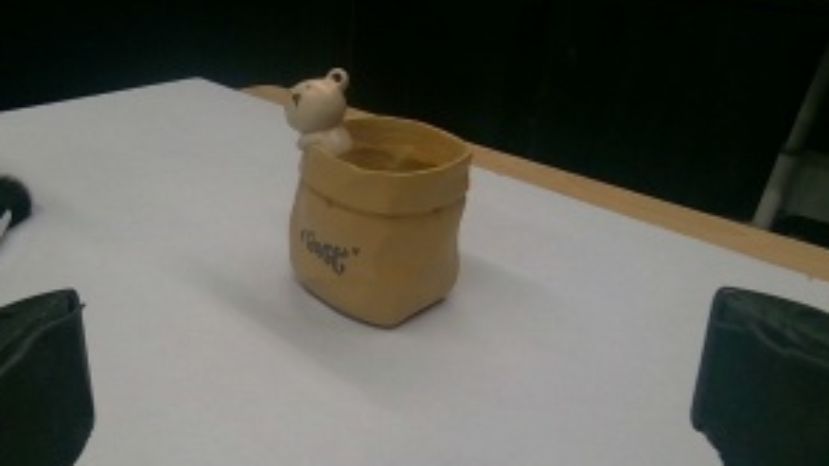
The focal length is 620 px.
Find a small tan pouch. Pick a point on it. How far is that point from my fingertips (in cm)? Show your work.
Where the fingertips would meet: at (382, 303), depth ≈ 11.2 cm
Small tan pouch: at (379, 203), depth ≈ 25.5 cm
Ahead = object depth - fingertip depth = 25.5 - 11.2 = 14.3 cm
Right of the fingertips ≈ 1.0 cm
Down from the fingertips ≈ -3.3 cm
Distance = √(ahead² + right² + down²) = √(14.3² + 1.0² + (-3.3)²) = 14.7 cm
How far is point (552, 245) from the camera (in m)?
0.368
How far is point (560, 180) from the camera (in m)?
0.508
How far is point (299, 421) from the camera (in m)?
0.235
